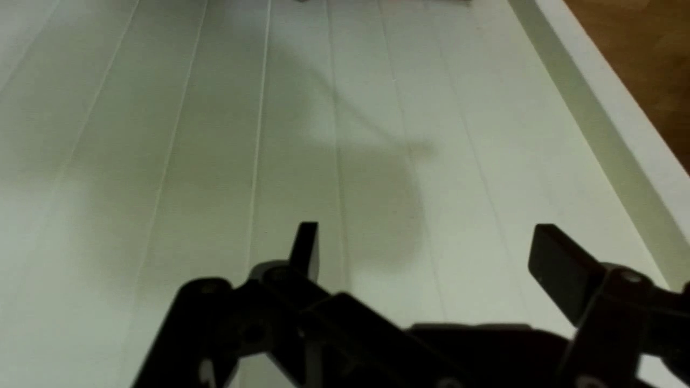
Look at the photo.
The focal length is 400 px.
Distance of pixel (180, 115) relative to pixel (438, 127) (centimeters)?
29.1 cm.
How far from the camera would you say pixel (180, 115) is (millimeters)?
400 mm.
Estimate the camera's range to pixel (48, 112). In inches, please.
14.4 in.
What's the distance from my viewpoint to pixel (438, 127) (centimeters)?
48.1 cm.
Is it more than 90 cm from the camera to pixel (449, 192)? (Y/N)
N.
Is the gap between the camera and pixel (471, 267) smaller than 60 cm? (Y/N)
Y.
